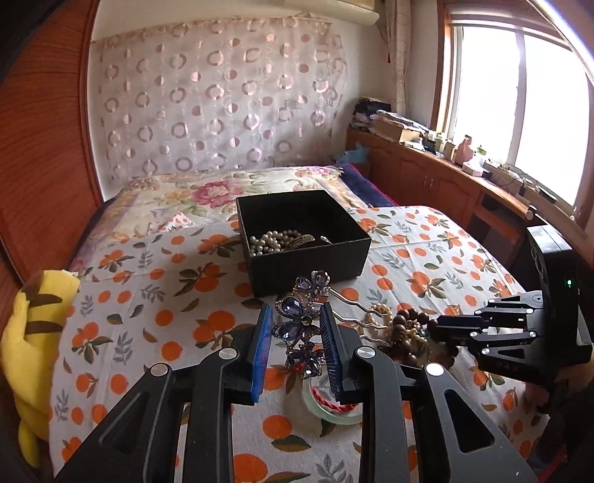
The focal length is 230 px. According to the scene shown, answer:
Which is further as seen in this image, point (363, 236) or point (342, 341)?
point (363, 236)

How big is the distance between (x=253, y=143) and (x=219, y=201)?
45.94 inches

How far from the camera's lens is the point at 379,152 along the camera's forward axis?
5.621 ft

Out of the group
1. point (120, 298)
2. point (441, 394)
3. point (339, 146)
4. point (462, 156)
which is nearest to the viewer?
point (441, 394)

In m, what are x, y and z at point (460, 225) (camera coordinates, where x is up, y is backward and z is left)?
(0.170, -1.139, -1.010)

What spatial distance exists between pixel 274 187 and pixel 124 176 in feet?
5.18

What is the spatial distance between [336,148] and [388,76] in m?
0.99

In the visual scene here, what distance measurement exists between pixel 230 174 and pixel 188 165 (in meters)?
0.88

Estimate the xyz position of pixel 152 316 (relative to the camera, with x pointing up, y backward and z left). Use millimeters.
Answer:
(-66, -197, 150)

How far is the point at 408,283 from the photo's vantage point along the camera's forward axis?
259mm

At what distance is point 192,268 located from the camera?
258mm

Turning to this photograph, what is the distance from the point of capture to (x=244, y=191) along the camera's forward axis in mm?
1072

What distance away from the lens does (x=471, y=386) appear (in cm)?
14.4

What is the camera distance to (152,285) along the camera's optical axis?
0.23 m

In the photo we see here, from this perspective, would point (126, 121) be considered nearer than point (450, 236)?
No

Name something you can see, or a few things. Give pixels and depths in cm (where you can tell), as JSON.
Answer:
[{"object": "purple jewelled flower hairpin", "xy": [301, 320], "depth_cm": 11.7}, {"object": "black box", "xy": [303, 242]}, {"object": "yellow plush toy", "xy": [33, 327]}, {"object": "wooden cabinet", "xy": [427, 182], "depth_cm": 132.5}]

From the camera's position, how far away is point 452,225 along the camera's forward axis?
39.7 cm

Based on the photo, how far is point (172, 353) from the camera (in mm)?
170
